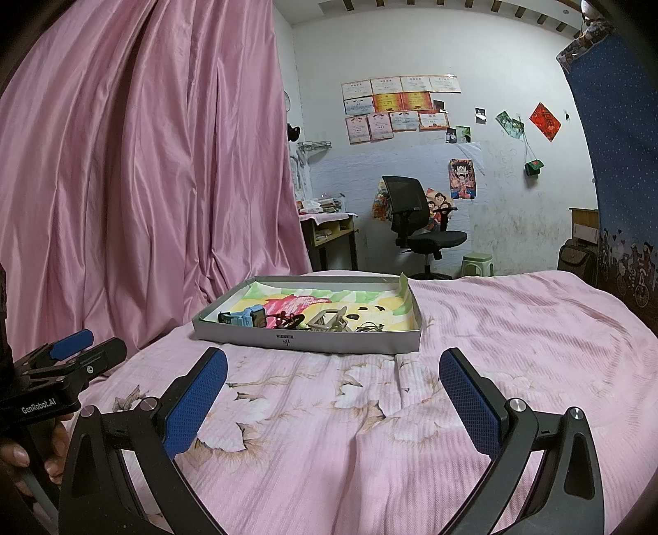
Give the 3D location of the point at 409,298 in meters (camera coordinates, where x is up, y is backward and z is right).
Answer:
(-0.037, -0.439, 0.141)

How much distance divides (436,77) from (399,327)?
2.495 metres

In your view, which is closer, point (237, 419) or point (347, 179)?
point (237, 419)

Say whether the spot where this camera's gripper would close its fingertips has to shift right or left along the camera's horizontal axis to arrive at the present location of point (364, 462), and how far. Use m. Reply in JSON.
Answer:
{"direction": "right", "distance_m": 0.023}

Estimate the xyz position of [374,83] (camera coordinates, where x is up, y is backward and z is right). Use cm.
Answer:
(183.6, -184.5, 41.0)

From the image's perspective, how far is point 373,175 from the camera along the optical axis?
209.9cm

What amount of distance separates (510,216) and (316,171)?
1.862 metres

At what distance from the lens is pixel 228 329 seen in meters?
0.341

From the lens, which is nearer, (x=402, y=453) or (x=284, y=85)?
(x=402, y=453)

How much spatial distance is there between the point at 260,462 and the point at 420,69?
2.756 metres

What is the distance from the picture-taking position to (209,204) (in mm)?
953

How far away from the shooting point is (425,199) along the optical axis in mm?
1946

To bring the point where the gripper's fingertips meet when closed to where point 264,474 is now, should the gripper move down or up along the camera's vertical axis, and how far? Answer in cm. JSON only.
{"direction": "down", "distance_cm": 10.1}

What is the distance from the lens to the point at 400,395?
22.6 cm

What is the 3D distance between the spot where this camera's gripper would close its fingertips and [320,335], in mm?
192

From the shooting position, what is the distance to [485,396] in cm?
6.7

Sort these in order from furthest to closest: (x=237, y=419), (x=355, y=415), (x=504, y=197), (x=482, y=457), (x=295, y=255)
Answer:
(x=504, y=197) → (x=295, y=255) → (x=355, y=415) → (x=237, y=419) → (x=482, y=457)

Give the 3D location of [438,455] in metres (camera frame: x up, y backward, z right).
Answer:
(-0.130, -0.139, 0.079)

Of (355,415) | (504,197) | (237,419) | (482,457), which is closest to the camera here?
(482,457)

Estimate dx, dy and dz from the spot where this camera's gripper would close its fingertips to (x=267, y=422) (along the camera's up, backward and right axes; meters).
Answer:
(-0.088, -0.058, -0.055)

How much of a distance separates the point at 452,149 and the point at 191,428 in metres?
2.400

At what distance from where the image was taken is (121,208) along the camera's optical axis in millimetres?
425

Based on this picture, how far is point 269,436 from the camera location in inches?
6.75

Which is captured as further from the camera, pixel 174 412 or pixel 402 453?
pixel 402 453

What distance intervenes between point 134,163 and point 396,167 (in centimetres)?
204.3

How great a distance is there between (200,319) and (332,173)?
2.118 meters

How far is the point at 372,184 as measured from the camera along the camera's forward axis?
2.124m
